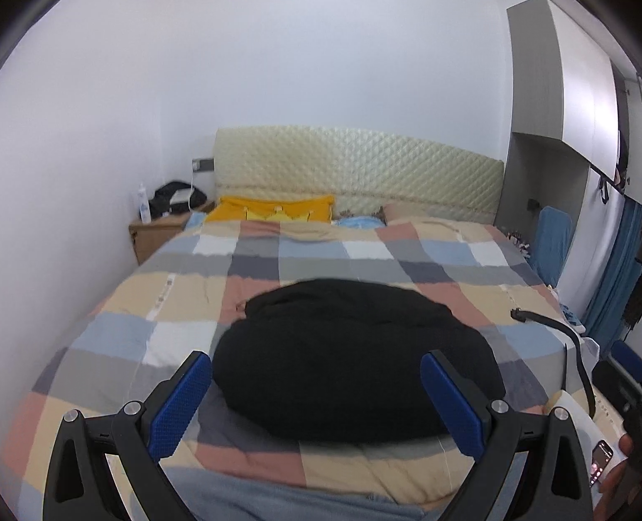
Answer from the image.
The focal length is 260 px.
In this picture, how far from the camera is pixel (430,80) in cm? 112.7
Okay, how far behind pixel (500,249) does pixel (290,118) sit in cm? 23.6
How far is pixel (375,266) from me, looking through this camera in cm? 91.2
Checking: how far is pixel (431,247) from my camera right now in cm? 105.9
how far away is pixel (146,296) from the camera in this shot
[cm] 65.0
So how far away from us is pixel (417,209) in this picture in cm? 136.0
